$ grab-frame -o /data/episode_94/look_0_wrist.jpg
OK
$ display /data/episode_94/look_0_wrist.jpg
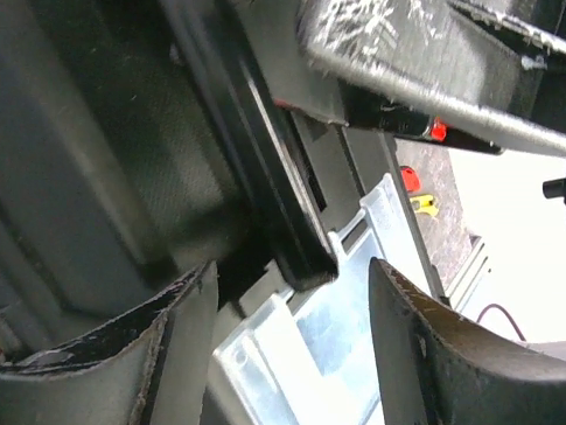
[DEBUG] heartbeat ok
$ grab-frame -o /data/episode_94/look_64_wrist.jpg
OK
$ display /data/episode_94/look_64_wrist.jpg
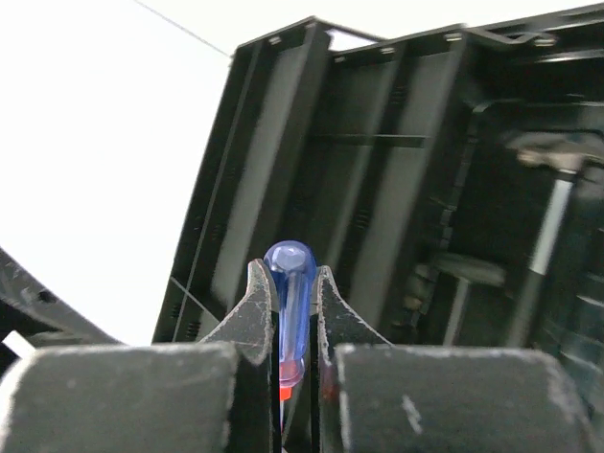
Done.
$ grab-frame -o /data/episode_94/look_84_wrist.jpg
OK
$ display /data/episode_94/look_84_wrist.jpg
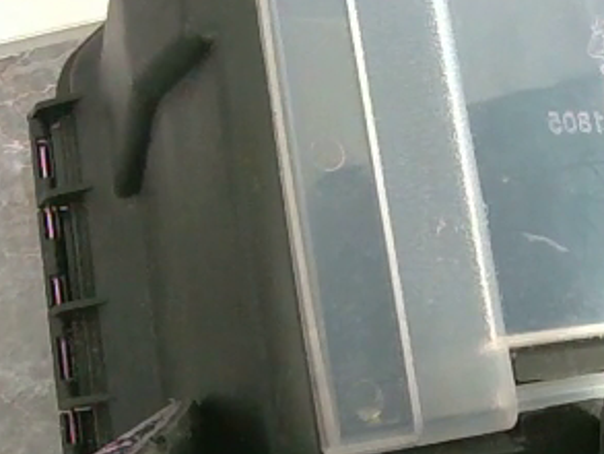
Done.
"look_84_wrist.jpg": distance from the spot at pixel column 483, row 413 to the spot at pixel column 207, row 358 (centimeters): 4.9
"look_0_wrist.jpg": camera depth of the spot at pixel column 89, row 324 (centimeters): 17.2
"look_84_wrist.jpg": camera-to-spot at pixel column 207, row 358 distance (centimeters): 14.3
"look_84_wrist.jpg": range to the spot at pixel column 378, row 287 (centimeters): 13.2
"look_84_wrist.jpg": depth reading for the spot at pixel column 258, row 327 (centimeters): 12.9
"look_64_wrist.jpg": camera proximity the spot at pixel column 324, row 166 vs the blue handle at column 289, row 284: blue handle at column 289, row 284
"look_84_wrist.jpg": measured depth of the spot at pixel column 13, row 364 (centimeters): 31.5
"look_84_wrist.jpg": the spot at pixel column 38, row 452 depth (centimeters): 30.9
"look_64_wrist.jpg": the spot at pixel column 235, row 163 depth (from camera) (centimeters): 41.0
